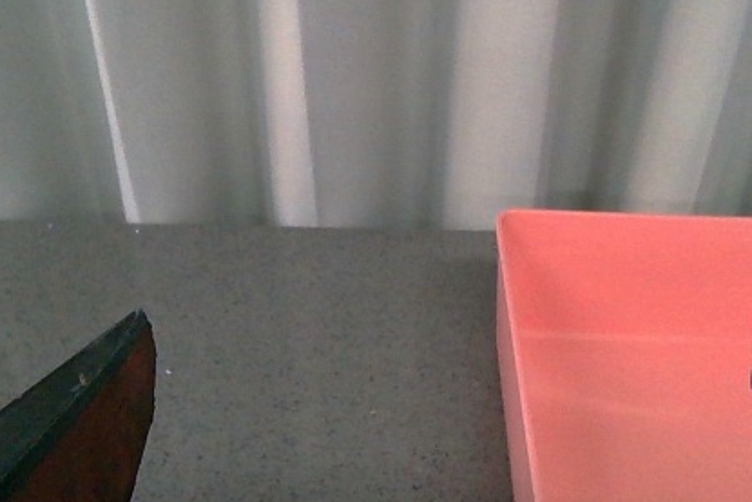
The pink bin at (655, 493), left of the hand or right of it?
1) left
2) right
2) right

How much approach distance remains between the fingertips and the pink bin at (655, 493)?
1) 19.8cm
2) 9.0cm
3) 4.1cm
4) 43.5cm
1) 19.8cm

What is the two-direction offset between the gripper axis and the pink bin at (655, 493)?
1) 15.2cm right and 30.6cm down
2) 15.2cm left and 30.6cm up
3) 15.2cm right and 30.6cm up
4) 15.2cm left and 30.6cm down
1) 15.2cm right and 30.6cm down

